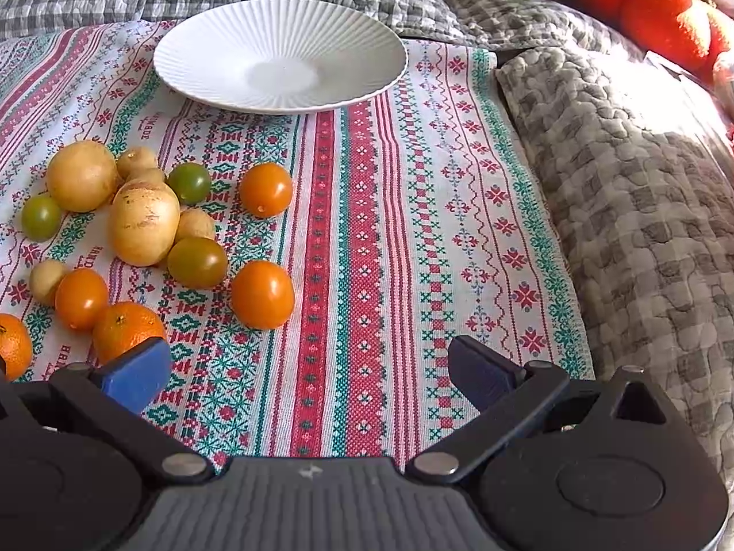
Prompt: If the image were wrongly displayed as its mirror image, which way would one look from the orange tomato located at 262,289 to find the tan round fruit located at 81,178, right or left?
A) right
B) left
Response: A

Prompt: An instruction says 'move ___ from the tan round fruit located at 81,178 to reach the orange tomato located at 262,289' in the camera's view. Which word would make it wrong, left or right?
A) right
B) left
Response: B

